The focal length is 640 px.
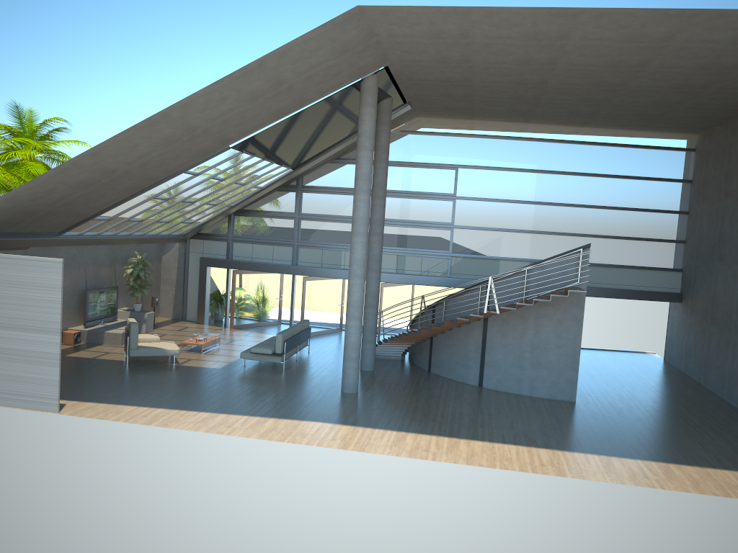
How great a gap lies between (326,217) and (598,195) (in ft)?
27.9

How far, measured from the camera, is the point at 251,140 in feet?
47.0

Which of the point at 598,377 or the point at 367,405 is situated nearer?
the point at 367,405

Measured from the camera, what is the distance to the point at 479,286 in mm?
13970

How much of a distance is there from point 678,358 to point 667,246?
3.45 m

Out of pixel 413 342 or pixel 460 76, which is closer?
pixel 460 76

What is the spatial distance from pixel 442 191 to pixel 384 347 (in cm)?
546

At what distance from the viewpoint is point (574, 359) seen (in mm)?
14553

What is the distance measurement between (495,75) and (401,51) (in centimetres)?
254

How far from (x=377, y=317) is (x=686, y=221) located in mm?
10567

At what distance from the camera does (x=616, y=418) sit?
44.2ft

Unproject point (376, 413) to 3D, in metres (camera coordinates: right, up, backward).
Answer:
(0.15, -2.72, -12.68)

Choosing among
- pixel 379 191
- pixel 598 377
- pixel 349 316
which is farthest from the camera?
pixel 598 377

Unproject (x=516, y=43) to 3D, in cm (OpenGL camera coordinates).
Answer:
(264, 417, -1143)

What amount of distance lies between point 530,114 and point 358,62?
7.14m

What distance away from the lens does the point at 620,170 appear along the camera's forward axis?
775 inches

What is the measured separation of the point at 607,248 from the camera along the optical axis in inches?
782

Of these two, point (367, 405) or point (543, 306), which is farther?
point (543, 306)

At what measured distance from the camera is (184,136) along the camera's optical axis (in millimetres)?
12337

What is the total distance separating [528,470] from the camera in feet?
33.3

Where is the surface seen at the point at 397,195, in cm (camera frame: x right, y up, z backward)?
(89, 253, -1993)

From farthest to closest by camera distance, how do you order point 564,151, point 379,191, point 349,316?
point 564,151, point 379,191, point 349,316

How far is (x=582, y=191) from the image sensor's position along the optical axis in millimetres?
19703
